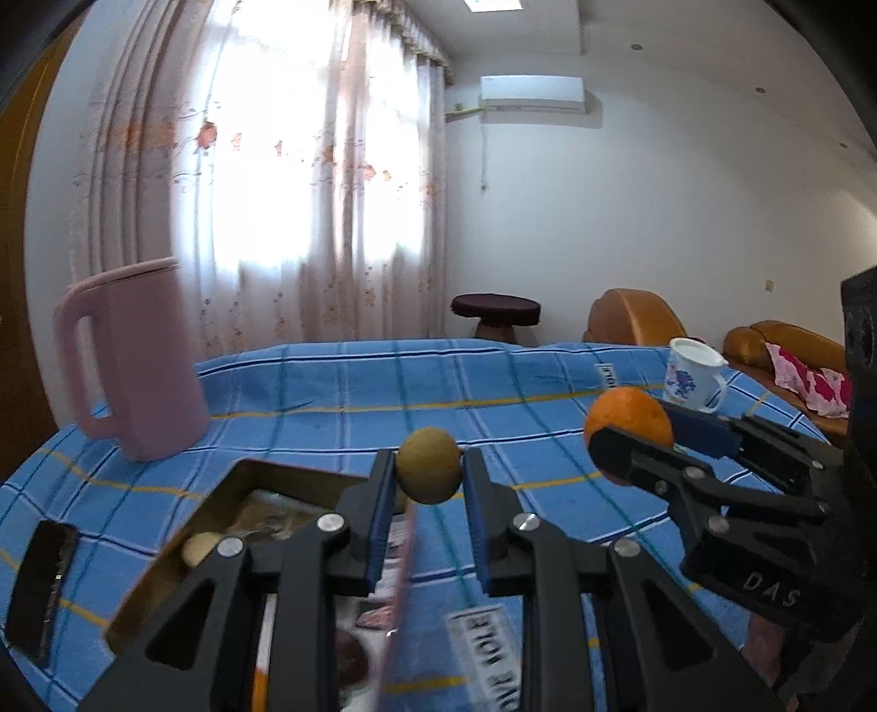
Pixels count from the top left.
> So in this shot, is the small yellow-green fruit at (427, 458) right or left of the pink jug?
Right.
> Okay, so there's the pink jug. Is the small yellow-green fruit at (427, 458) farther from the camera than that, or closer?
Closer.
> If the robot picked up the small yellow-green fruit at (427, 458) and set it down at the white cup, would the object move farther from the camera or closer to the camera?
Farther.
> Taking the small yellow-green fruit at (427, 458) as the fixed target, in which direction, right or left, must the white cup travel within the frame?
Left.
